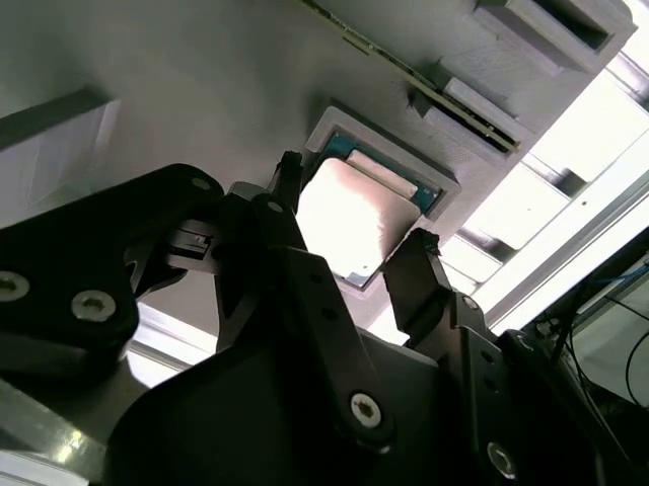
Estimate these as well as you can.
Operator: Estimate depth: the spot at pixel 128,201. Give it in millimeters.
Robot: Approximately 89 mm.
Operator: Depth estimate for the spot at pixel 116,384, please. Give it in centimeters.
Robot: Approximately 6.4 cm.
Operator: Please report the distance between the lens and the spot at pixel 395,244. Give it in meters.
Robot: Approximately 0.160 m.
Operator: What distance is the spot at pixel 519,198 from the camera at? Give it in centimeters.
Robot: Approximately 17.0 cm.
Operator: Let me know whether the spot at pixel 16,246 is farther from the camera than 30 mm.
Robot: Yep.
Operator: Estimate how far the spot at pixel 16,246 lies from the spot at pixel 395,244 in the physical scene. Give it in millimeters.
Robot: Approximately 123 mm.
